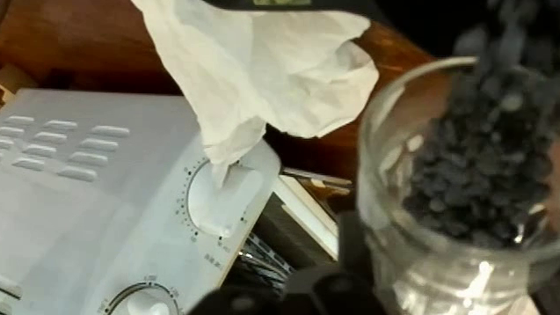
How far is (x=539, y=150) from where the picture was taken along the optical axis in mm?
134

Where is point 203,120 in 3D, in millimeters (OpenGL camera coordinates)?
(-33, 16, -284)

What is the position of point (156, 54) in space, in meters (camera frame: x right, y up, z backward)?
(-0.067, 0.056, -0.362)

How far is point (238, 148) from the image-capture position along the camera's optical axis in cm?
29.0

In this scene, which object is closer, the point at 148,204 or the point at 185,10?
the point at 185,10

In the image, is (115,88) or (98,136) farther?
(115,88)

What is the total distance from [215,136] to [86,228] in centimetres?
7.8

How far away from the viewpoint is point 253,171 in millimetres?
324

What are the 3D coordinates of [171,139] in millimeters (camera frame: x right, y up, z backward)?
(-52, 8, -316)

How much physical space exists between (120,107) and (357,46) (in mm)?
156

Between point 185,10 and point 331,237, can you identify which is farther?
point 331,237

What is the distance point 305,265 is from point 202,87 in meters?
0.272

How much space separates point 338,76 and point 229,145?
0.062m

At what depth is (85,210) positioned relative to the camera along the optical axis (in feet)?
1.038

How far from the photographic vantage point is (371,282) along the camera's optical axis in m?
0.138

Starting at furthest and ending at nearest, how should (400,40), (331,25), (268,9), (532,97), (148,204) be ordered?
(148,204), (400,40), (331,25), (268,9), (532,97)

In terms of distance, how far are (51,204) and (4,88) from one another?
0.173m

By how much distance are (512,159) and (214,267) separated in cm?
21.2

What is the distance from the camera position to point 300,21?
0.762ft

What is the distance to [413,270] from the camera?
5.14 inches

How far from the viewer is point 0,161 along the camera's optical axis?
397mm

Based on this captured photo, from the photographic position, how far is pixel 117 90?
0.435m

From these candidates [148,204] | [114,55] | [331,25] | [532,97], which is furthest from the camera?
[114,55]
